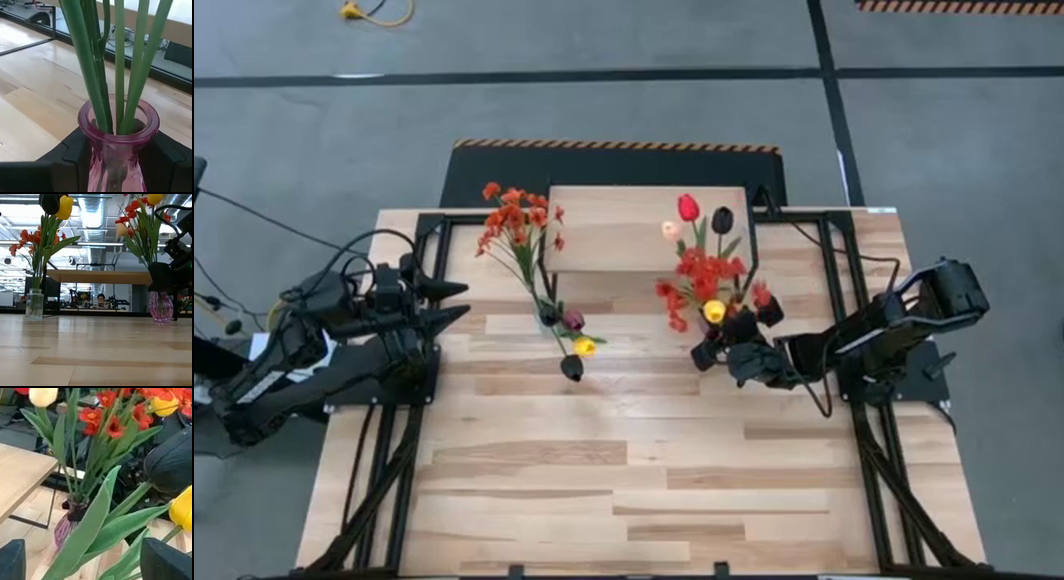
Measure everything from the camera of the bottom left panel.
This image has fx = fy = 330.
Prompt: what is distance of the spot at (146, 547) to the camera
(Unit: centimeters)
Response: 10.3 centimeters

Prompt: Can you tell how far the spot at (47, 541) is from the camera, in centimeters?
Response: 62.7 centimeters

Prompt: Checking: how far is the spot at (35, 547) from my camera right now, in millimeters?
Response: 598 millimeters

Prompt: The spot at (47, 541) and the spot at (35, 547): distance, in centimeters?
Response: 3.5 centimeters

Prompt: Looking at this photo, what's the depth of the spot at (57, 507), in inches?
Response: 30.4 inches

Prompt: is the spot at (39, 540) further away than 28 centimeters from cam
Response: yes

